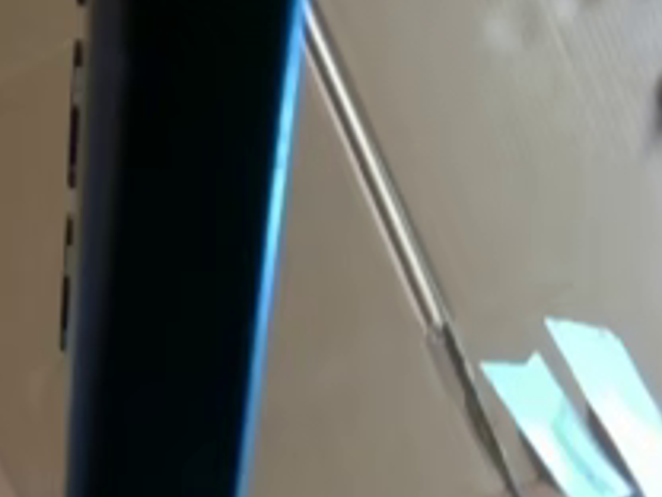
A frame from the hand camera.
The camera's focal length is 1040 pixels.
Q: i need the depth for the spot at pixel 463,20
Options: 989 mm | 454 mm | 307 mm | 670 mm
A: 989 mm
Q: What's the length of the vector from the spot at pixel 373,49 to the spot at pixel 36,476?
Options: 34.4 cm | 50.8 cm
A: 50.8 cm
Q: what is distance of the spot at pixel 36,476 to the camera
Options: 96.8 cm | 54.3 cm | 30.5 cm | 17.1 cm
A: 96.8 cm
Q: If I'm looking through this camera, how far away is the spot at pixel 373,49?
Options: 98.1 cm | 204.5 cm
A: 98.1 cm
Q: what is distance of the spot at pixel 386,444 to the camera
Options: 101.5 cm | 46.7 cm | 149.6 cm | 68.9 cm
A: 101.5 cm
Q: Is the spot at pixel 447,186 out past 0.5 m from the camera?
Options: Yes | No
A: Yes
